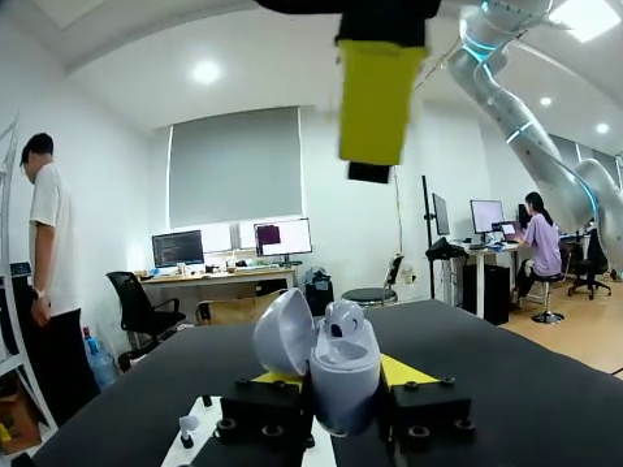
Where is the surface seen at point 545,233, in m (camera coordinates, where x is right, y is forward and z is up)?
(1.919, 1.658, 0.042)

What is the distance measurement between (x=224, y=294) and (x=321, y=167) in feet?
5.533

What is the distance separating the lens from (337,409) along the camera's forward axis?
0.092 m

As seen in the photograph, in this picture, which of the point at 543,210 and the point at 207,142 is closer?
the point at 543,210

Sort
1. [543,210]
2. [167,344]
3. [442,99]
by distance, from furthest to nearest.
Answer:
[442,99]
[543,210]
[167,344]

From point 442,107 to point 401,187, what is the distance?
120.5cm

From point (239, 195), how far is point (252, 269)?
0.976 metres

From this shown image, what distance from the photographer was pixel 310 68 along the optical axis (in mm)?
2172

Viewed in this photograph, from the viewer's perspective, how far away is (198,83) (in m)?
2.162

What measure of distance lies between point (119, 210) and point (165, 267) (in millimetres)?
799

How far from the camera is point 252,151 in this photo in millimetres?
2911

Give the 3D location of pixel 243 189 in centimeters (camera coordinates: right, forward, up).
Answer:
(-73.8, 289.4, 48.2)

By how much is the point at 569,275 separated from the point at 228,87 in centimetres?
487.2

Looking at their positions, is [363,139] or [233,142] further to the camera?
[233,142]

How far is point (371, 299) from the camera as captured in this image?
157.4 centimetres

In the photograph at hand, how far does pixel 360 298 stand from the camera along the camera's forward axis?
1.610 meters

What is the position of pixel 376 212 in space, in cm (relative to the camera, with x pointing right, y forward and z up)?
(69.6, 289.3, 22.9)

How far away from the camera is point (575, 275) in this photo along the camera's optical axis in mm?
2378

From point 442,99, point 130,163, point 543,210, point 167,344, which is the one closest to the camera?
point 167,344

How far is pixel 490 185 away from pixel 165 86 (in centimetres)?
374.2

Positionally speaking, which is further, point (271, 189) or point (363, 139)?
point (271, 189)

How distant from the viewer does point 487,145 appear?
2.832m

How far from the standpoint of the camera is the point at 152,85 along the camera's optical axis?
1966mm
